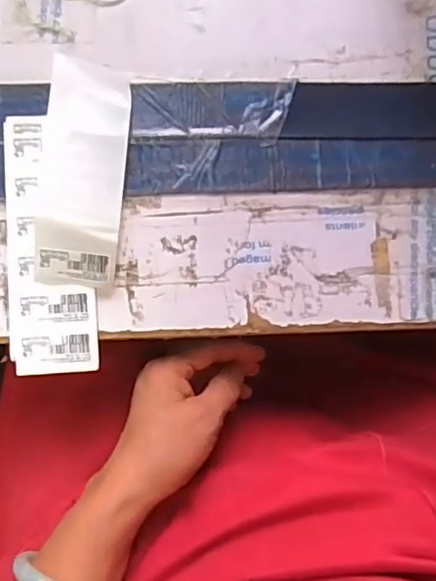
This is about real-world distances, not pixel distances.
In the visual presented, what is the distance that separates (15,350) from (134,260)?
0.095m

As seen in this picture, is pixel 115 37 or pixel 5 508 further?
pixel 5 508

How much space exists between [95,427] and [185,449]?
0.088m

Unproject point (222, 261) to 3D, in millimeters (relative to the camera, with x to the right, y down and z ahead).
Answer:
(1, -19, 383)

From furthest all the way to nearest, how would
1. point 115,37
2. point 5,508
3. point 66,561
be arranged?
point 5,508 → point 115,37 → point 66,561

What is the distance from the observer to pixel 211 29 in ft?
1.292

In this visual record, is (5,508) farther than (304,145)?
Yes

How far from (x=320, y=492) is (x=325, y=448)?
1.62 inches

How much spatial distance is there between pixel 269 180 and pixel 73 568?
0.881 ft

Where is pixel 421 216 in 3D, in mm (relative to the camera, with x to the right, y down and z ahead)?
(129, -47, 400)

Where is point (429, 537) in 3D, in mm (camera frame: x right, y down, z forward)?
(112, 134, 337)

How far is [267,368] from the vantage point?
47.2 cm

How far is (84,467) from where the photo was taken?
420 millimetres

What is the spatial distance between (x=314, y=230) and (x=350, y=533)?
18.2 centimetres

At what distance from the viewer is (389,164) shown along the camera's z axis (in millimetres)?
399

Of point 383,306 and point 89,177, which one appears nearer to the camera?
point 89,177

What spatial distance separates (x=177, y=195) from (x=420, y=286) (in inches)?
6.54

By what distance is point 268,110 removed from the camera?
390 millimetres

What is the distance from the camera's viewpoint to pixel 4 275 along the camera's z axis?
1.195ft

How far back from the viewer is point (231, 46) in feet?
1.293

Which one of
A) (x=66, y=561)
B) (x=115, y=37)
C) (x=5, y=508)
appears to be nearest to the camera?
(x=66, y=561)

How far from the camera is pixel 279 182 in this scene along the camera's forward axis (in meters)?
0.390

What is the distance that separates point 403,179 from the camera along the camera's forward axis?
15.77 inches
